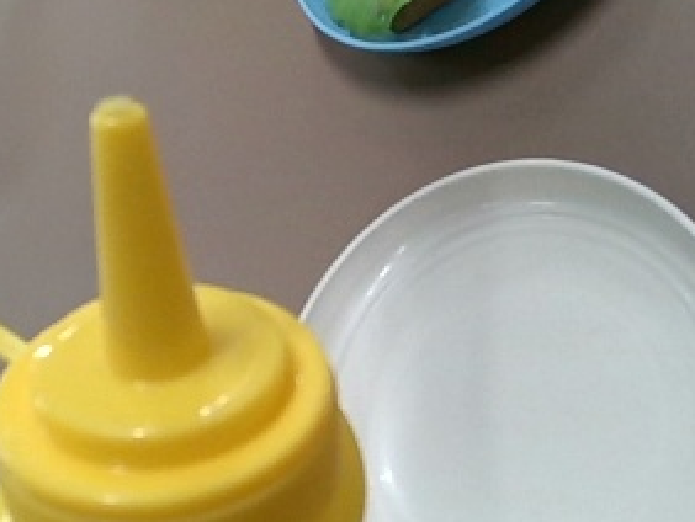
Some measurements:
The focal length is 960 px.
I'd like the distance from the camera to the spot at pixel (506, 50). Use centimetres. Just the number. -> 43.1
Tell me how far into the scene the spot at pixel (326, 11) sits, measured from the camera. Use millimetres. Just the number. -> 479
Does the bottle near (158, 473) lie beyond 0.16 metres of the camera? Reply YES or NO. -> NO
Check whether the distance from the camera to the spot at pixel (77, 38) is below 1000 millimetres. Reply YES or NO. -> YES
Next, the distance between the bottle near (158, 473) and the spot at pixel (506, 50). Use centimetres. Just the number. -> 36.8
